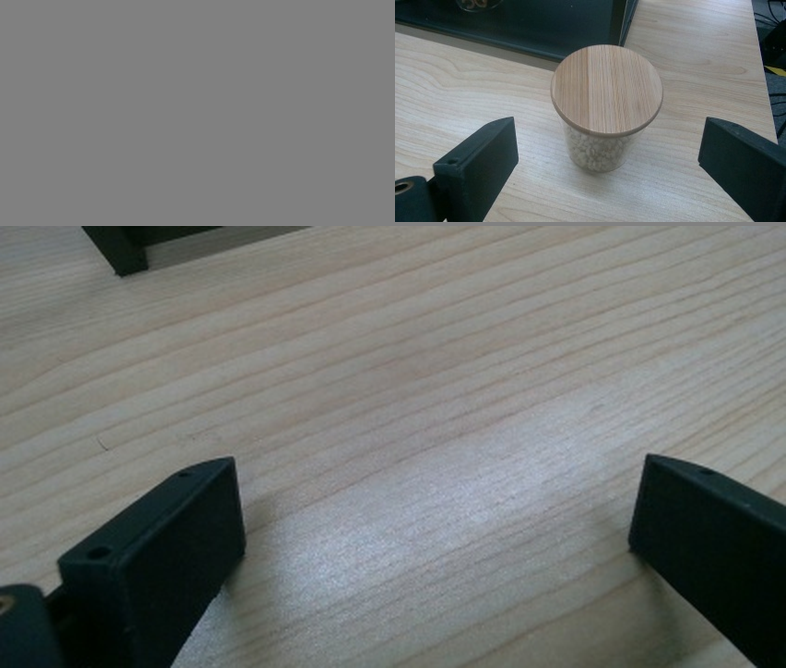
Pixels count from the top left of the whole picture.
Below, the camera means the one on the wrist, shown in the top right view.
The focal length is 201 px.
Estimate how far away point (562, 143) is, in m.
0.192
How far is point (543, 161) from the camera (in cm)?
18.2
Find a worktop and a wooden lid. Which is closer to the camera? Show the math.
Worktop: at (464, 78), depth ≈ 23.1 cm
Wooden lid: at (605, 88), depth ≈ 11.9 cm
Depths: 11.9 < 23.1
Closer to the camera: wooden lid
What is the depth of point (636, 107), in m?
0.112
